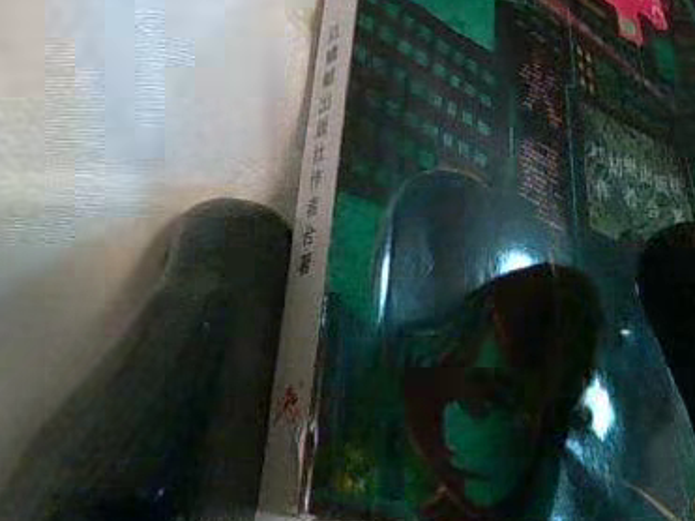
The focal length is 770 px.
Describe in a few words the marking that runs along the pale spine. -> A column of dark printed characters
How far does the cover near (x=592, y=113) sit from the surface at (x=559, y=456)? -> That's roughly 5.7 cm.
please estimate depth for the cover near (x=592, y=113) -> Looks like 12.5 cm.
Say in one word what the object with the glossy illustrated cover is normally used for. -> Reading
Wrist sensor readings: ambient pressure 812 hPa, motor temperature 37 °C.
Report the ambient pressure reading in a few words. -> 812 hPa
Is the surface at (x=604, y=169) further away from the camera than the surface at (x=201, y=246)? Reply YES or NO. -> YES
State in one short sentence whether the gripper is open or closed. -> The gripper is open.
